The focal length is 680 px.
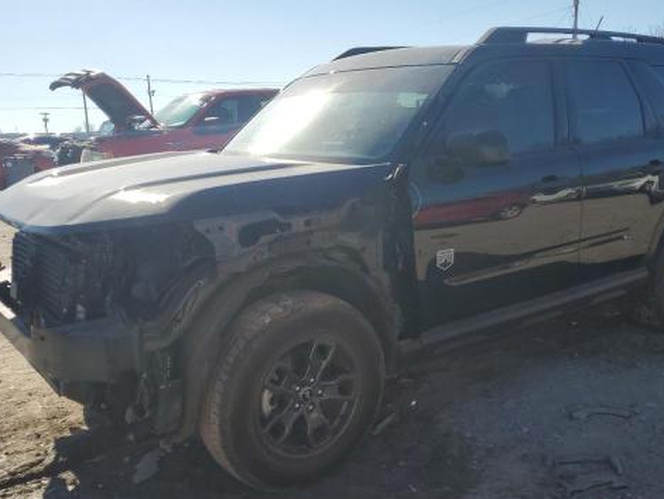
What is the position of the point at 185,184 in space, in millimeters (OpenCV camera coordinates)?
(-617, -274, 2908)

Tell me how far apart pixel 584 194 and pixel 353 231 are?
1691 millimetres

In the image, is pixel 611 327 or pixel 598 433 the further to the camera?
pixel 611 327

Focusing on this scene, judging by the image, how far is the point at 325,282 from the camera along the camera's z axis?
322 centimetres

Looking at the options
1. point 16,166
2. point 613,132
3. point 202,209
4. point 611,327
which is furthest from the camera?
point 16,166

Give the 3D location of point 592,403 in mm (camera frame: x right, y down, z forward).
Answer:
(1514, 894, 3849)

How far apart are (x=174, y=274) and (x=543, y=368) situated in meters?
2.66

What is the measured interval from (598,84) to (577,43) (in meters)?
0.30

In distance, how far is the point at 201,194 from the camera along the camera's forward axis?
2.75 m

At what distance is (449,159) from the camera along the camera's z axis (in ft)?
11.1

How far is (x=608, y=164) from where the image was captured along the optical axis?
13.7 feet

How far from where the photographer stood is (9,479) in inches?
132

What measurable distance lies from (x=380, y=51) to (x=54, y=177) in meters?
2.15

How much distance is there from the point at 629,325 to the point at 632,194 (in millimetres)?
1243

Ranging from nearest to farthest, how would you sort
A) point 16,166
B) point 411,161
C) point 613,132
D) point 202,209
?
point 202,209 < point 411,161 < point 613,132 < point 16,166

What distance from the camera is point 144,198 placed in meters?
2.74

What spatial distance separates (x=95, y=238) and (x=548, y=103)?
265cm

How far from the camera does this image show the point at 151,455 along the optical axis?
11.4 feet

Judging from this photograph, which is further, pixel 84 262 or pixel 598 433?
pixel 598 433

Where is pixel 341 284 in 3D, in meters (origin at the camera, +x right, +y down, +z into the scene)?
(0.04, 0.17, 3.22)

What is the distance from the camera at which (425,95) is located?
11.6ft

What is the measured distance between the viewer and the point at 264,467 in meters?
2.98

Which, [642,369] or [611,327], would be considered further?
[611,327]
